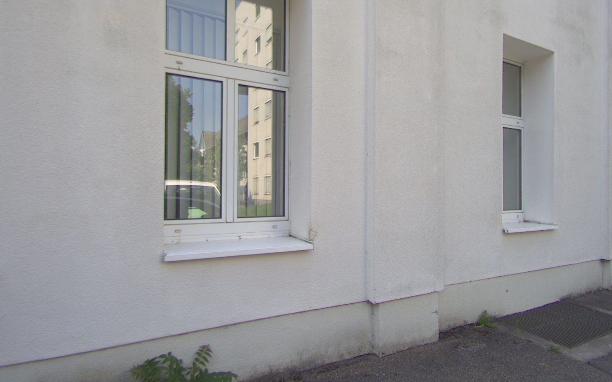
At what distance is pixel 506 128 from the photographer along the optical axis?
5.21 m

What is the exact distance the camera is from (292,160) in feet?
10.3

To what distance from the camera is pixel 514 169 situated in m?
5.03

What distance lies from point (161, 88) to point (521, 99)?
4804 millimetres

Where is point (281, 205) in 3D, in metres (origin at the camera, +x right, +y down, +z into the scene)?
(-0.23, 0.13, 3.27)

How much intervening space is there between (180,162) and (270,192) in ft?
3.14

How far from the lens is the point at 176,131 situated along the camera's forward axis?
329 centimetres

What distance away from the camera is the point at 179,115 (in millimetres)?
3321

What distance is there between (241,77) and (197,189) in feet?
3.63

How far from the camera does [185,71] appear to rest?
113 inches

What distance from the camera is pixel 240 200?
141 inches

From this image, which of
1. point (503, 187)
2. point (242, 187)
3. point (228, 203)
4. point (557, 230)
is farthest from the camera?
point (503, 187)

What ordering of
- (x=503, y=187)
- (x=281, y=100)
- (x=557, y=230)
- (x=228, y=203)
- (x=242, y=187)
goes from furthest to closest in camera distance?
(x=503, y=187), (x=557, y=230), (x=242, y=187), (x=281, y=100), (x=228, y=203)

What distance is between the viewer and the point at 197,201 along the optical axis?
134 inches

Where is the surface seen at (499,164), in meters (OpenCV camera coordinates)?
(2.97, -0.39, 5.39)

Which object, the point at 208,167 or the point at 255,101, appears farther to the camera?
the point at 255,101

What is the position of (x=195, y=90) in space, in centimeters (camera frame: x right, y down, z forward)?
(-107, -92, 338)

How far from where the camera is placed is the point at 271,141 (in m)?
3.77

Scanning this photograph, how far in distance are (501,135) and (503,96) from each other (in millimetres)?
583

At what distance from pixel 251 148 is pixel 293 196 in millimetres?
751

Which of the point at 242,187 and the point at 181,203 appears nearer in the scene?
the point at 181,203

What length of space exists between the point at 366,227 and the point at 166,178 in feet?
6.19

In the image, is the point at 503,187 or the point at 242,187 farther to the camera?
the point at 503,187
